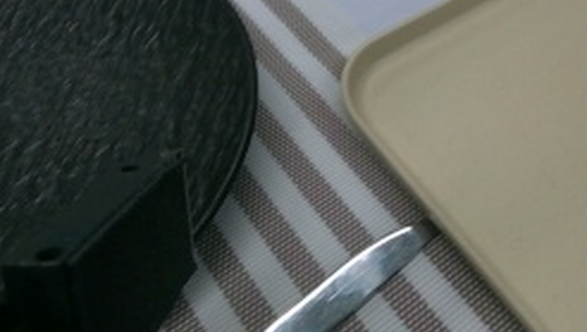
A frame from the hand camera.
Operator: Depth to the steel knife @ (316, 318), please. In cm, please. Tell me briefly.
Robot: The steel knife @ (316, 318) has a depth from the camera of 19.0 cm.
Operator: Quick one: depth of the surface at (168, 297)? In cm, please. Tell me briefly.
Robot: From where the picture was taken, the surface at (168, 297) is about 8.9 cm away.
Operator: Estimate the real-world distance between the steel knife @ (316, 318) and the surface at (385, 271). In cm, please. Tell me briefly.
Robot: As the crow flies, the steel knife @ (316, 318) to the surface at (385, 271) is 3.1 cm.
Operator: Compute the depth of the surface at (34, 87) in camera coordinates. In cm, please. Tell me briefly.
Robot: From the viewpoint of this photo, the surface at (34, 87) is 24.5 cm away.
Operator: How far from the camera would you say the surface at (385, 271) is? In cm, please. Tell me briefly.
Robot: In camera coordinates, the surface at (385, 271) has a depth of 19.4 cm.
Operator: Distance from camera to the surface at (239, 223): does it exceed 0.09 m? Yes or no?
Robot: yes
